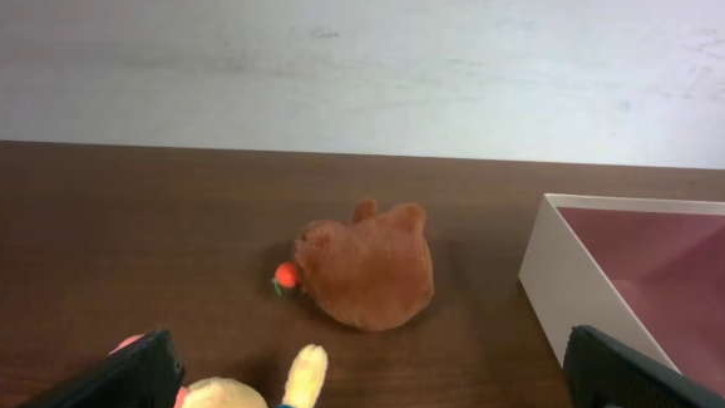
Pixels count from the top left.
What gripper opening do I need for the brown plush toy at (363,271)? No need to be exact. Tell me briefly.

It measures about 11 centimeters.

Please give distance of the brown plush toy at (363,271) from the yellow plush toy at (222,406). No need to be exact. Tell me briefly.

Close to 13 centimeters.

Of the yellow plush toy at (222,406) and the brown plush toy at (363,271), which is a longer way from the camera? Tell me briefly.

Looks like the brown plush toy.

